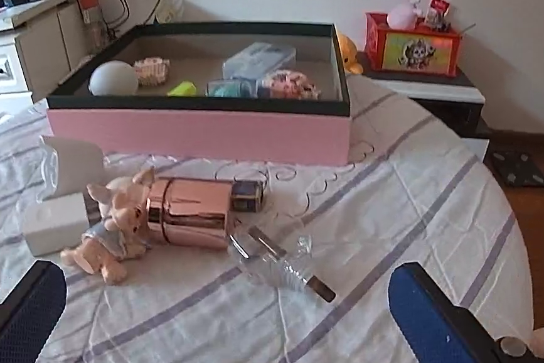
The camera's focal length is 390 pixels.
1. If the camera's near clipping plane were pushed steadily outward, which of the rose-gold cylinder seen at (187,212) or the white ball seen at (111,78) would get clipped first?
The rose-gold cylinder.
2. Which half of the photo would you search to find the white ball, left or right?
Left.
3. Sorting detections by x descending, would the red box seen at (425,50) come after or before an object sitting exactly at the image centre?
Before.
